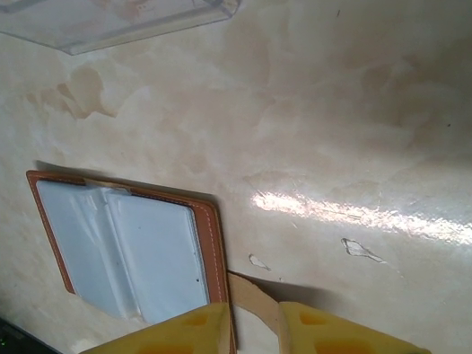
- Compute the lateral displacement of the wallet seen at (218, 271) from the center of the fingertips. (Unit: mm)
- 18 millimetres to the left
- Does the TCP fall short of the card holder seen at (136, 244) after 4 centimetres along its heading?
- yes
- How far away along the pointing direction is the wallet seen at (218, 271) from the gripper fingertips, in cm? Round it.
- about 8 centimetres
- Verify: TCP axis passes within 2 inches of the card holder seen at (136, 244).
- no
